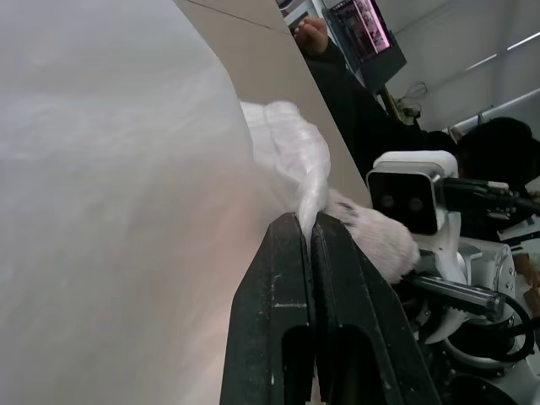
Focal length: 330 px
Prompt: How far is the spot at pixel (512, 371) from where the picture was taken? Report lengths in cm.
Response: About 25.4 centimeters.

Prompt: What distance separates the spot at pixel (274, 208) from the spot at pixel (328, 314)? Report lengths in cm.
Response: About 5.1 centimeters.

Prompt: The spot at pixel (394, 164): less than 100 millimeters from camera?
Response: No.

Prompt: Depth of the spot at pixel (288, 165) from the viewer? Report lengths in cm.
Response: About 10.8 centimeters.

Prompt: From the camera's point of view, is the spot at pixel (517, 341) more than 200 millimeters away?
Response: Yes.

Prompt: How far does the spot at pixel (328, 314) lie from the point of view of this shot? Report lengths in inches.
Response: About 2.4 inches.

